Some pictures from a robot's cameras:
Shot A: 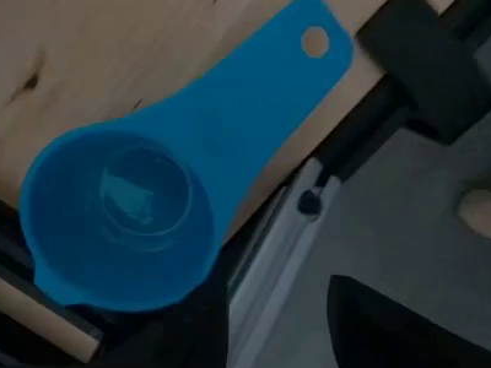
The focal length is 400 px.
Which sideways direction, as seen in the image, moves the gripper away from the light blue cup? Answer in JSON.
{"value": "right"}
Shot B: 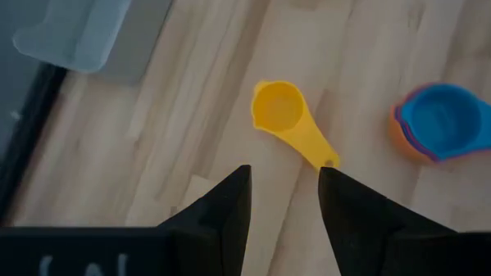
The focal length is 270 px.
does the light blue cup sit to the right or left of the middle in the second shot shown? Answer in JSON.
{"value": "right"}
